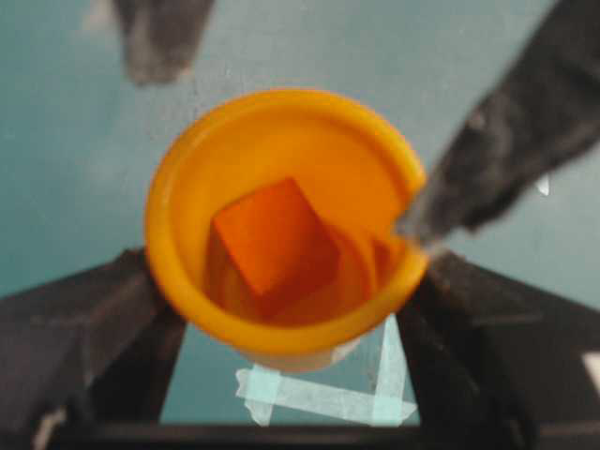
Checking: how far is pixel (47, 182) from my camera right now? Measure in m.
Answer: roughly 0.282 metres
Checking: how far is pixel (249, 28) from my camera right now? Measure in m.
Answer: roughly 0.326 metres
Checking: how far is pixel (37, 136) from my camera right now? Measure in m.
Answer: roughly 0.292 metres
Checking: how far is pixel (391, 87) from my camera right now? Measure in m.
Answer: roughly 0.315 metres
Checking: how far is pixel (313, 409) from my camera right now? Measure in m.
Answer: roughly 0.247 metres
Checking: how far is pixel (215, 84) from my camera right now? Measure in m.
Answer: roughly 0.309 metres
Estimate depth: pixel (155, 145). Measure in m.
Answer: roughly 0.293 metres
